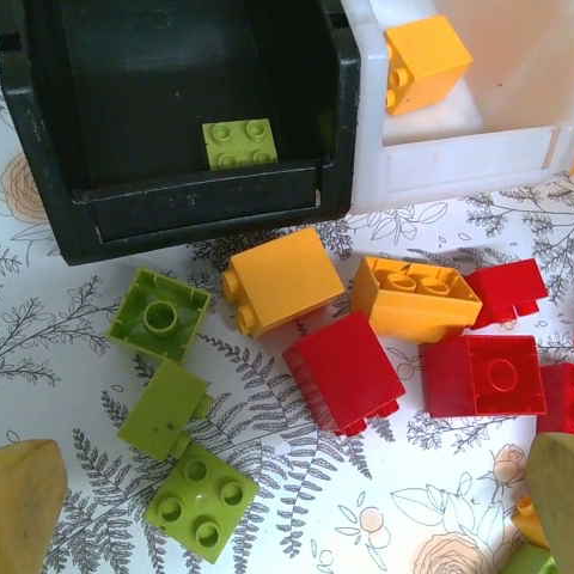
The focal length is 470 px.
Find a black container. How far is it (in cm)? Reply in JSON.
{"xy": [113, 83], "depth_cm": 23.3}
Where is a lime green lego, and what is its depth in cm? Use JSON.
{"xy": [199, 507], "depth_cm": 17.0}
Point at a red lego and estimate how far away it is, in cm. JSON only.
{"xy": [342, 370], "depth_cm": 18.4}
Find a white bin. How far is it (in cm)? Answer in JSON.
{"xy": [551, 62], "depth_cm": 22.4}
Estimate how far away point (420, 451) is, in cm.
21.2
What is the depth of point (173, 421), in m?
0.17
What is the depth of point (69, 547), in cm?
17.7
